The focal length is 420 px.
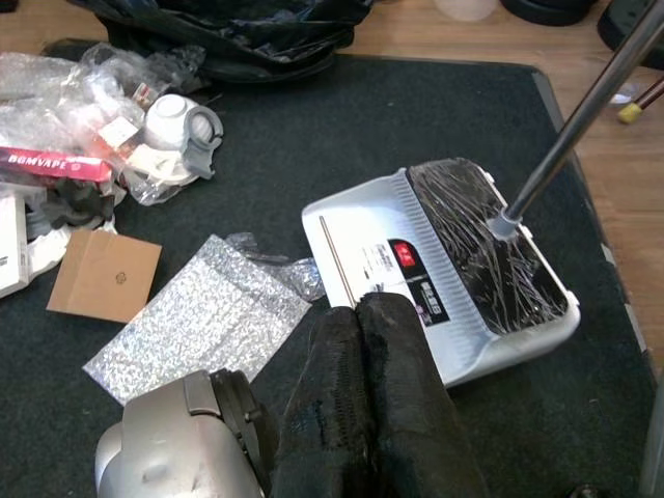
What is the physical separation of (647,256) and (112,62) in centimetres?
85.0

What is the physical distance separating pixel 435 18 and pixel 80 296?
80.4 centimetres

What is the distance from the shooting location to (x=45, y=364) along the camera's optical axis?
455 mm

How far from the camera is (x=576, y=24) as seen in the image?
869 mm

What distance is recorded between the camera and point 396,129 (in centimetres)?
66.0

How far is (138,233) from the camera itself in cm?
54.3

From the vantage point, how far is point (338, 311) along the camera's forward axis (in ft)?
0.32

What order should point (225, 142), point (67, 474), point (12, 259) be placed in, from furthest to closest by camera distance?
point (225, 142) → point (12, 259) → point (67, 474)

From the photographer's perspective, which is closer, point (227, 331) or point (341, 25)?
point (227, 331)

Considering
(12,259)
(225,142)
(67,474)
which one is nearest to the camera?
(67,474)

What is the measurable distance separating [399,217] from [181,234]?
28.2 centimetres

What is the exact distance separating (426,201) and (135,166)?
0.38m

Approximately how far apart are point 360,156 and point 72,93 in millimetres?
408

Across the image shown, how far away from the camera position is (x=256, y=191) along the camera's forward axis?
58.7cm

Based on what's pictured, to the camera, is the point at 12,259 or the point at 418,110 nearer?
the point at 12,259

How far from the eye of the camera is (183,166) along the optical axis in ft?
1.88

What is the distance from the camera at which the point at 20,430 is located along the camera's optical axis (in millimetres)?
423

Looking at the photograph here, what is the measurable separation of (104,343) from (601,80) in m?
0.53

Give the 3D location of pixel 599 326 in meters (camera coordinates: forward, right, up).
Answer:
(0.532, 0.330, -0.099)

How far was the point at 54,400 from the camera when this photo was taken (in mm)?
438

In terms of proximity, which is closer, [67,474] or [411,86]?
[67,474]

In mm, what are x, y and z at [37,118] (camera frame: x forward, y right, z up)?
(533, -384, 165)

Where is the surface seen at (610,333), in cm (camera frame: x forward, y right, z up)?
(52.8, 34.2, -10.7)
